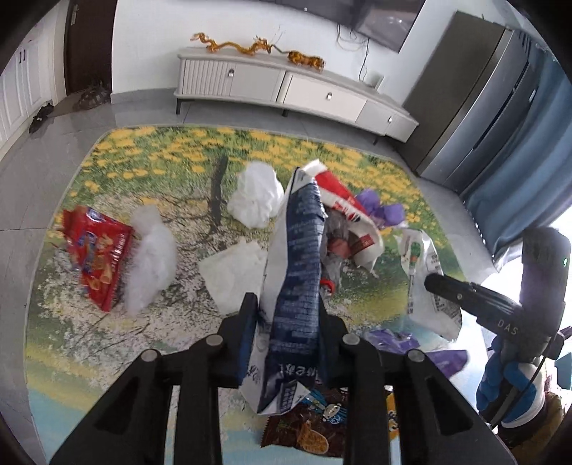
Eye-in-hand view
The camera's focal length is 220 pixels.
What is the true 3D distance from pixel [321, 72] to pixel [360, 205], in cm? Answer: 140.3
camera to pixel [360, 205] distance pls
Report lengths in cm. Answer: 22.3
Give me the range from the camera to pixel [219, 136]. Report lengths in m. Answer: 0.291
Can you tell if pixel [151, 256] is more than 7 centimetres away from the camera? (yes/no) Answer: yes
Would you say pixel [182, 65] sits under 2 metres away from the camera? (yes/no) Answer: yes
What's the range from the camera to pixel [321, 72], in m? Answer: 1.111
